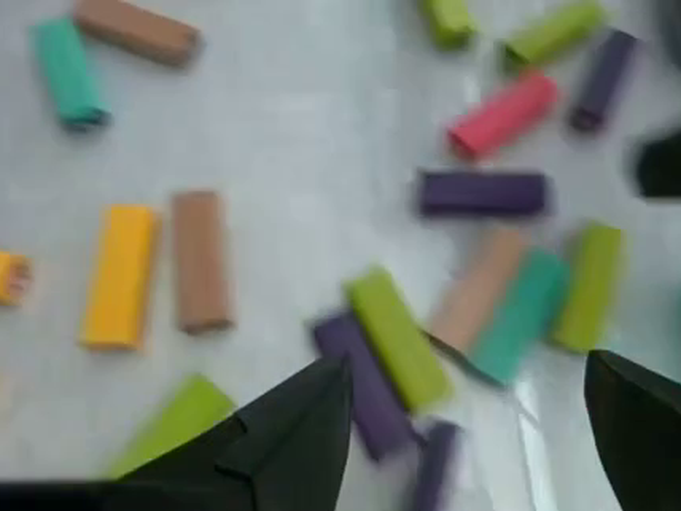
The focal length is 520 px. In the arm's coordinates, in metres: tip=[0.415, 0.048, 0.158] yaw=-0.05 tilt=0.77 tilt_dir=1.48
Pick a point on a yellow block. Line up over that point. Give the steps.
Yellow block: at (118, 295)
Spot straight below the gripper: (425, 454)
Error right in the image ≈ -0.152 m
Error up in the image ≈ 0.073 m
Image right, in the arm's axes = (cos(yaw), sin(yaw)) = (cos(-0.05), sin(-0.05)) = (0.999, -0.050)
Image up, in the arm's axes = (-sin(yaw), cos(yaw)) = (0.050, 0.999)
Move = error right · image right + error up · image up = -0.152 · (0.999, -0.050) + 0.073 · (0.050, 0.999) = (-0.148, 0.081) m
New position = tip + move = (0.415, 0.048) + (-0.148, 0.081) = (0.267, 0.129) m
Distance to move = √((-0.148)² + 0.081²) = 0.169 m
Lined up already (within 0.02 m)? 0.169 ≥ 0.02, so no
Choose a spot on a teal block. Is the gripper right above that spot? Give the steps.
Teal block: at (69, 72)
Spot straight below the gripper: (425, 454)
Error right in the image ≈ -0.207 m
Error up in the image ≈ 0.207 m
Image right, in the arm's axes = (cos(yaw), sin(yaw)) = (cos(-0.05), sin(-0.05)) = (0.999, -0.050)
Image up, in the arm's axes = (-sin(yaw), cos(yaw)) = (0.050, 0.999)
Move = error right · image right + error up · image up = -0.207 · (0.999, -0.050) + 0.207 · (0.050, 0.999) = (-0.196, 0.217) m
New position = tip + move = (0.415, 0.048) + (-0.196, 0.217) = (0.219, 0.265) m
Distance to move = √((-0.196)² + 0.217²) = 0.292 m
Lined up (within 0.02 m)? 0.292 ≥ 0.02, so no
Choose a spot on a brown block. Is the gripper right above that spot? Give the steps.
Brown block: at (199, 233)
Spot straight below the gripper: (425, 454)
Error right in the image ≈ -0.118 m
Error up in the image ≈ 0.108 m
Image right, in the arm's axes = (cos(yaw), sin(yaw)) = (cos(-0.05), sin(-0.05)) = (0.999, -0.050)
Image up, in the arm's axes = (-sin(yaw), cos(yaw)) = (0.050, 0.999)
Move = error right · image right + error up · image up = -0.118 · (0.999, -0.050) + 0.108 · (0.050, 0.999) = (-0.112, 0.114) m
New position = tip + move = (0.415, 0.048) + (-0.112, 0.114) = (0.303, 0.162) m
Distance to move = √((-0.112)² + 0.114²) = 0.160 m
Lined up (within 0.02 m)? 0.160 ≥ 0.02, so no
